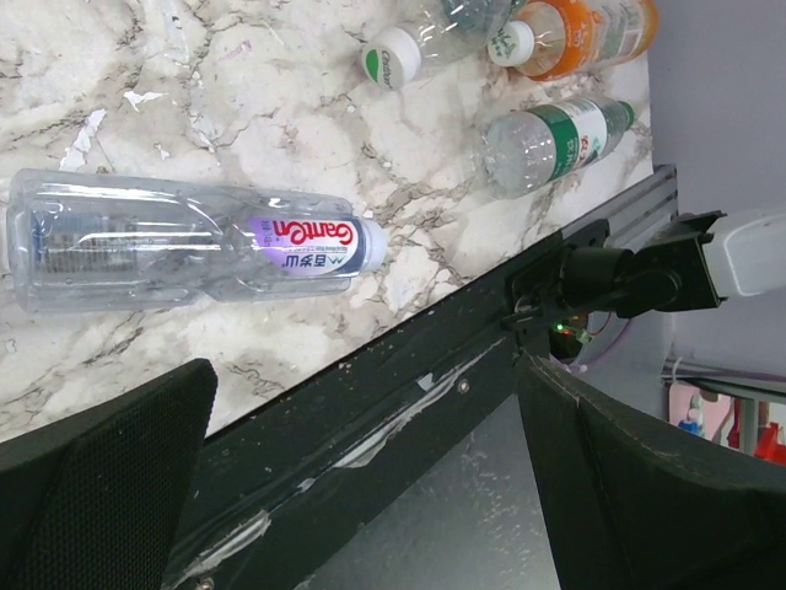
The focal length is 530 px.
Scanning this photo from top to bottom, which do you reach first, the white-capped bottle @ (127, 242) or the orange bottle @ (568, 36)?

the orange bottle

Suppose a bug flipped the camera feed horizontally. Would the orange bottle @ (568, 36) then show up to the left or right of the white-capped bottle @ (127, 242)?

left

If I push the white-capped bottle @ (127, 242) from its right side, will it move toward the centre or away from the centre of the photo?

away from the centre

